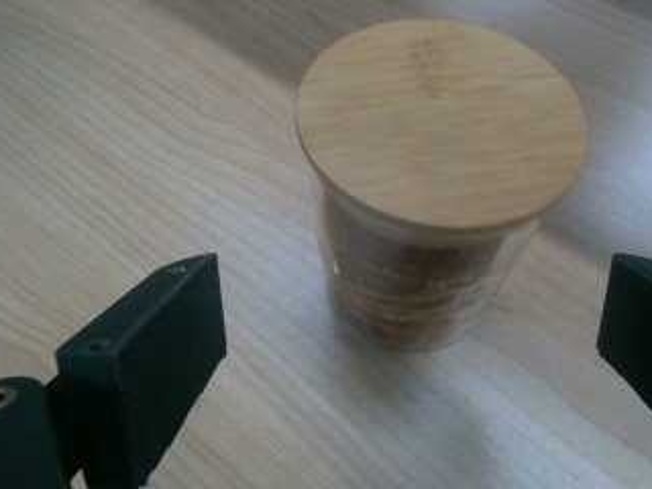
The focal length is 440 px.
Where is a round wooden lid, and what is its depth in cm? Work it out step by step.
Location: (443, 127)
Edges: (298, 126), (585, 126)
Apparent span = 585 - 298 = 287 px
True span ≈ 6.6 cm
Distance = focal length * true span / apparent span = 440 * 6.6 / 287 = 10.1 cm
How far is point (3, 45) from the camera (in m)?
0.237
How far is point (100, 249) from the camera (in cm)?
17.6
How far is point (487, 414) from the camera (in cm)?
14.7
